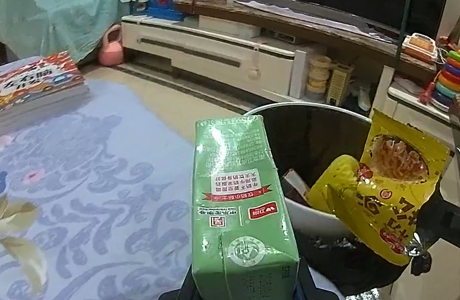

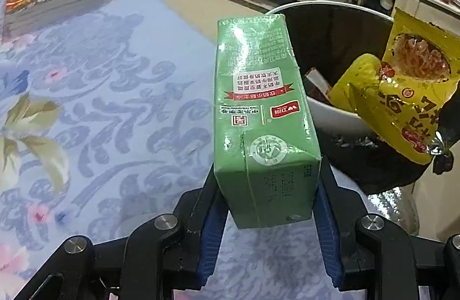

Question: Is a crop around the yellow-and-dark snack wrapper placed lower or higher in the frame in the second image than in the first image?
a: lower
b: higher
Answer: b

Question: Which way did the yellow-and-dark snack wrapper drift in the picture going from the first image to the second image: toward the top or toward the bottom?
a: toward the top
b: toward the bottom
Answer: a

